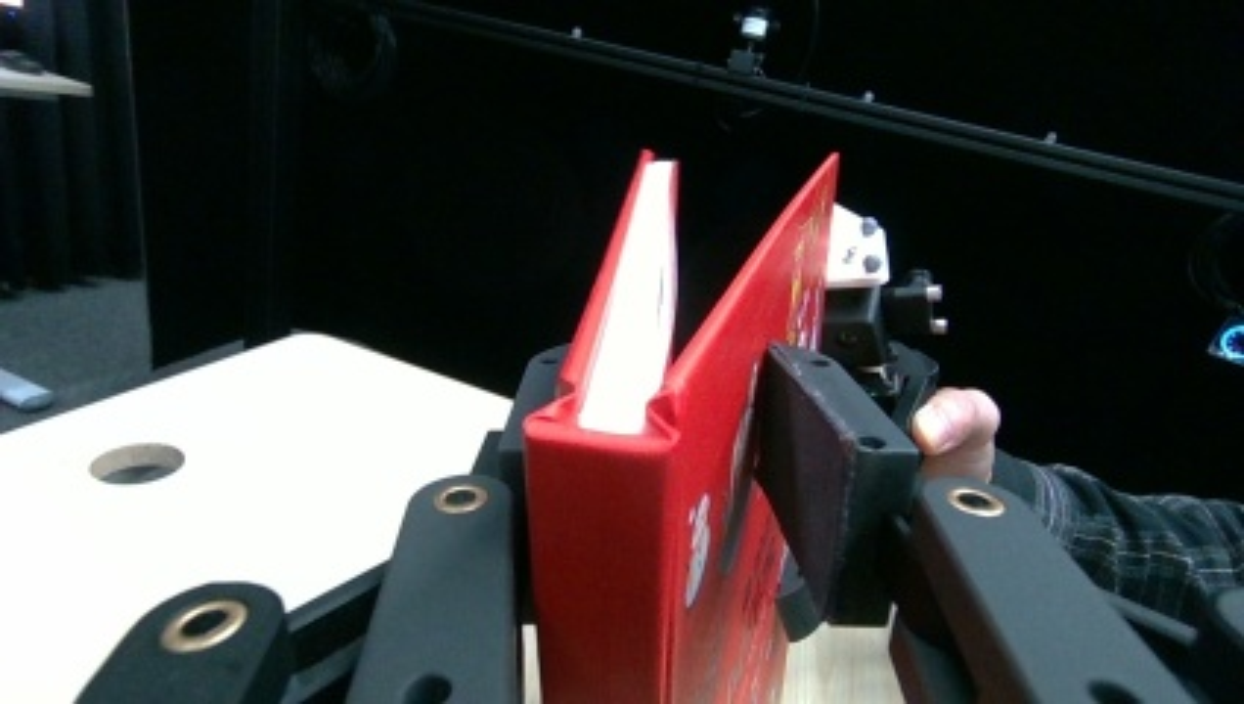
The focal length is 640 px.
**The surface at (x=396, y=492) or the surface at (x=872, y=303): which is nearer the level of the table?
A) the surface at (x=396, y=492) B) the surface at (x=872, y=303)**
A) the surface at (x=396, y=492)

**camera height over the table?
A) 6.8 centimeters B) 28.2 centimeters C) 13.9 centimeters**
B) 28.2 centimeters

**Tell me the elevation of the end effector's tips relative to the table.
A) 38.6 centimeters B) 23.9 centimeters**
B) 23.9 centimeters

